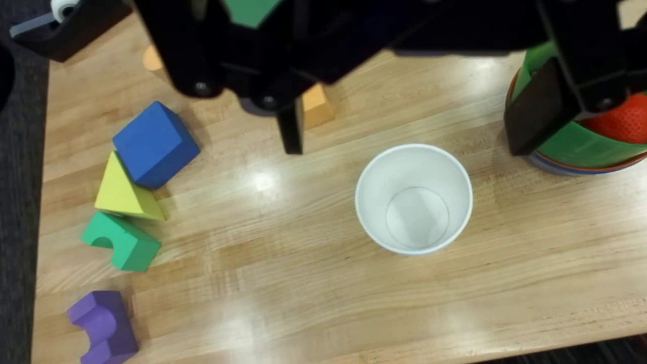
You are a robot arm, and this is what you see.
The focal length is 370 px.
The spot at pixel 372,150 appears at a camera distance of 0.38 m.
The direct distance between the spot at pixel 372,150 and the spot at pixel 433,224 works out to 0.10 m.
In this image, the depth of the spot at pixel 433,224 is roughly 0.34 m.
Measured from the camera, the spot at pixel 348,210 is 0.37 m away.
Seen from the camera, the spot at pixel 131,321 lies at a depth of 0.40 m.
